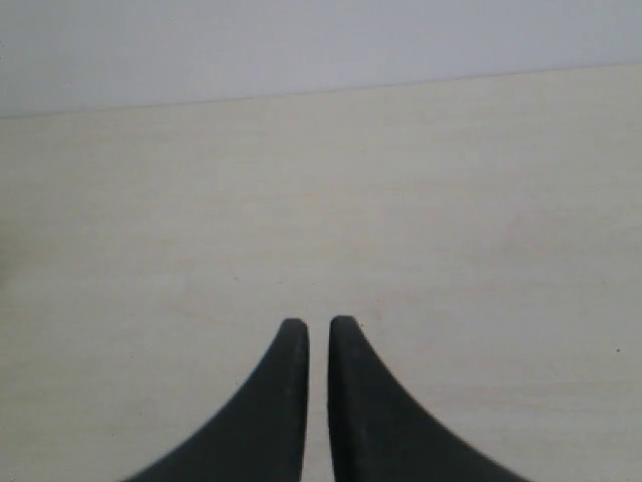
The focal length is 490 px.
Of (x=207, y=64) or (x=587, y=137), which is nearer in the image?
(x=587, y=137)

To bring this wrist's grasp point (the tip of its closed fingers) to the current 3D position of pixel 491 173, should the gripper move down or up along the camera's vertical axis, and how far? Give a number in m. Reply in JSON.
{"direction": "up", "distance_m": 0.077}

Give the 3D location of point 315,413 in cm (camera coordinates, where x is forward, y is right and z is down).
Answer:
(29.3, -0.2, 11.3)

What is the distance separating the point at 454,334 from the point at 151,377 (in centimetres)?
20.0

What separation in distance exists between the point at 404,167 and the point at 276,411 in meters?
0.431

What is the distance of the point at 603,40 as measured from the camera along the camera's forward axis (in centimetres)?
60.5

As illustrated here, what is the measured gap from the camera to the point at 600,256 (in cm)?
36.7

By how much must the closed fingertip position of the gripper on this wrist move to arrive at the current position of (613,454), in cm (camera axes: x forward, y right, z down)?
(13.5, 15.1, 8.8)

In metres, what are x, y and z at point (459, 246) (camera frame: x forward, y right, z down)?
(0.391, 0.111, 0.020)

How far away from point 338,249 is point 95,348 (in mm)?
192

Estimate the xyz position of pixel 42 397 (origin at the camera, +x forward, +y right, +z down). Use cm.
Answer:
(32.2, -17.9, 11.3)

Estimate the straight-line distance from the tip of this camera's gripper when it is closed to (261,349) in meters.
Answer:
0.222

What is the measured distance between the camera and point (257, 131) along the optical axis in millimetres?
588

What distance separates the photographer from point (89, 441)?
29.3cm

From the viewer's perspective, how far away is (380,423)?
0.242 ft

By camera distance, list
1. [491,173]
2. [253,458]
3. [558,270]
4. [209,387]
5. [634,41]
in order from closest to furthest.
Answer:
[253,458]
[209,387]
[558,270]
[491,173]
[634,41]

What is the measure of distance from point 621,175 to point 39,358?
0.491 meters

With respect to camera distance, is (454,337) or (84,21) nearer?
(454,337)

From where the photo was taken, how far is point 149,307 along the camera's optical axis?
0.375 m

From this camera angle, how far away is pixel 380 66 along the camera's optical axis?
636 millimetres

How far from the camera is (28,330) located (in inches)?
14.54

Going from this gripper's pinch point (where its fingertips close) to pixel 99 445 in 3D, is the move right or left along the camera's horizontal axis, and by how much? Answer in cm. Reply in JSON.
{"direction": "left", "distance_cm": 12.8}

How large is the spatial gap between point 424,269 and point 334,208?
110 mm

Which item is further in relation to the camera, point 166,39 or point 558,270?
point 166,39

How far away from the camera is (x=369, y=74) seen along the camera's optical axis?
0.643 metres

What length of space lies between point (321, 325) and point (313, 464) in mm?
94

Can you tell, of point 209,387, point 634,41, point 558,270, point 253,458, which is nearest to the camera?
point 253,458
